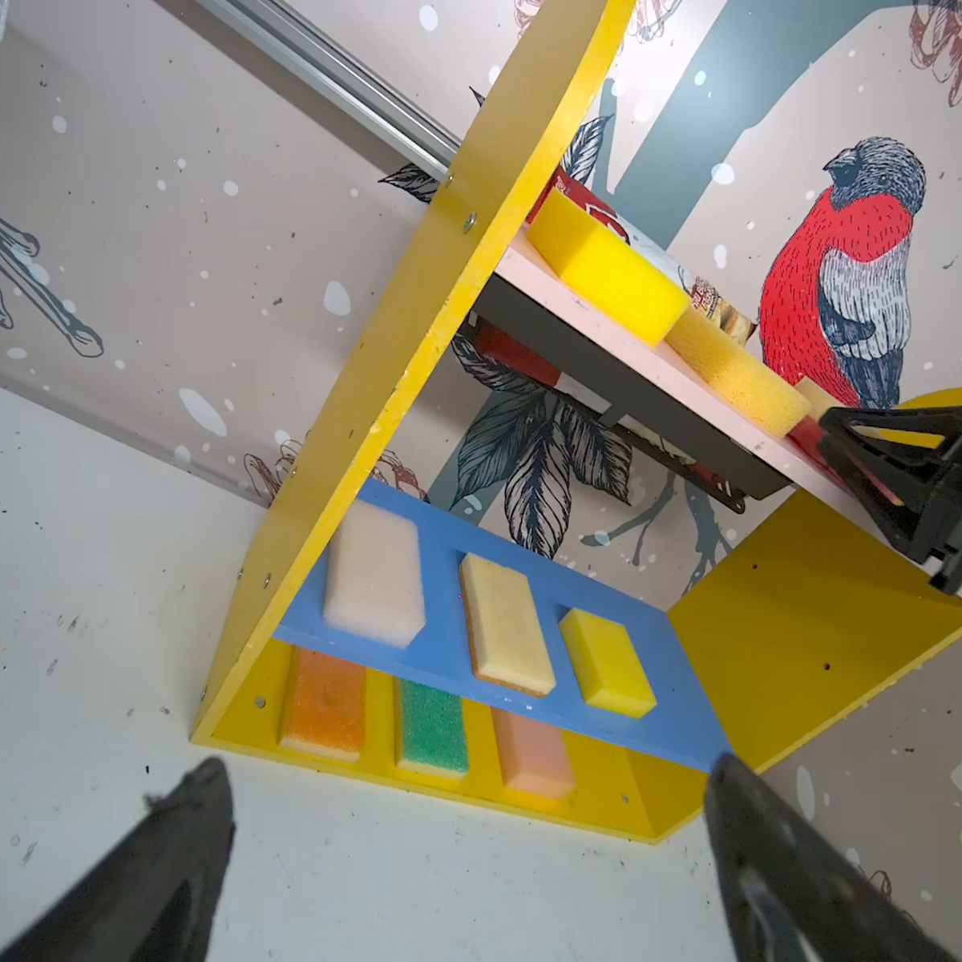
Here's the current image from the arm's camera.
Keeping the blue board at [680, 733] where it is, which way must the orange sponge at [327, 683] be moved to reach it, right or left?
Right.
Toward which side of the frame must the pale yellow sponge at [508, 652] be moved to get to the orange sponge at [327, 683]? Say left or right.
Left.
